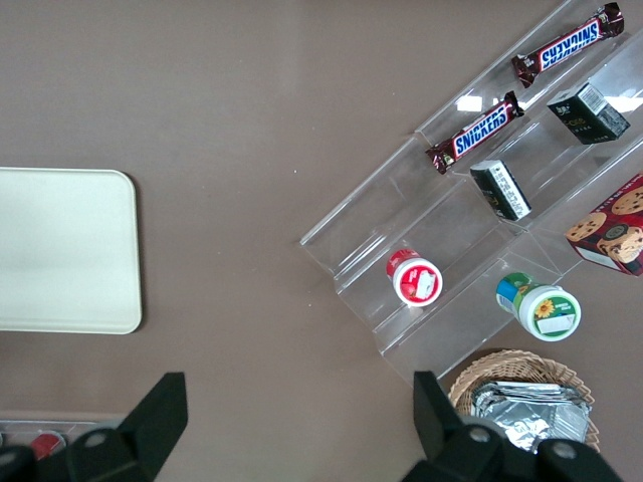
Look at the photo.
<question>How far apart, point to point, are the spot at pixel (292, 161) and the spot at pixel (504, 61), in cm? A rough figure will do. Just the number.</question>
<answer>33</answer>
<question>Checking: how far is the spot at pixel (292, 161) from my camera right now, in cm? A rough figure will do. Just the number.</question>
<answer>59</answer>
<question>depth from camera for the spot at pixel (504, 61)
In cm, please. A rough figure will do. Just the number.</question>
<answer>56</answer>
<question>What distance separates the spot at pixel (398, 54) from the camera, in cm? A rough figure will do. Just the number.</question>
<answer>56</answer>
